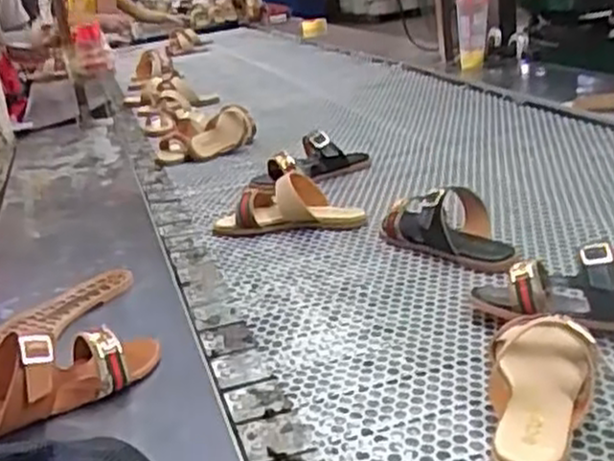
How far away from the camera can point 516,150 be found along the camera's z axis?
136.2 centimetres

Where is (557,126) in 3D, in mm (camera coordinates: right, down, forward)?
(472, -196, 1447)

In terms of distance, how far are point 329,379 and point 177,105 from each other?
1594 millimetres

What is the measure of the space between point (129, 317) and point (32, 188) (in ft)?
2.75

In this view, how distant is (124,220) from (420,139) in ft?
2.07

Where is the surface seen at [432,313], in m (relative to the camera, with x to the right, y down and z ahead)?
(0.138, 0.091, 0.842)

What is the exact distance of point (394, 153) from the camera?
58.49 inches

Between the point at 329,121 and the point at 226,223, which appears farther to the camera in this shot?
the point at 329,121

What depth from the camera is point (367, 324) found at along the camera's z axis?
2.743 feet

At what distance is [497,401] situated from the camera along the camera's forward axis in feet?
2.15

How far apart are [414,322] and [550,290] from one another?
0.481 feet

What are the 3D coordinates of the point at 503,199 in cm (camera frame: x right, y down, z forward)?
(28.7, -4.5, 112.0)

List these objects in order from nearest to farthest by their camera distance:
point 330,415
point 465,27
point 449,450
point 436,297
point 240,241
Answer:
point 449,450
point 330,415
point 436,297
point 240,241
point 465,27

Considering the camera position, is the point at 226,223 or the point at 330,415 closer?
the point at 330,415

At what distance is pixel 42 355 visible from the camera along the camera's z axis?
2.176ft

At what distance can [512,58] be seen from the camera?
2.03 meters

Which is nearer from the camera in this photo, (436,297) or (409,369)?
(409,369)

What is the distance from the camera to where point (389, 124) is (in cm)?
173.8

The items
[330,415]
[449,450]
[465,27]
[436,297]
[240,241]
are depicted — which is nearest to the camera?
[449,450]

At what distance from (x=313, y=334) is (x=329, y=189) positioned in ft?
1.89

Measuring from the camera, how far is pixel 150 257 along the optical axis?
3.428 ft

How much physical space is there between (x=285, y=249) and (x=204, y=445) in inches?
18.80

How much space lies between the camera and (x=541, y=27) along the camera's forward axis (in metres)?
2.21
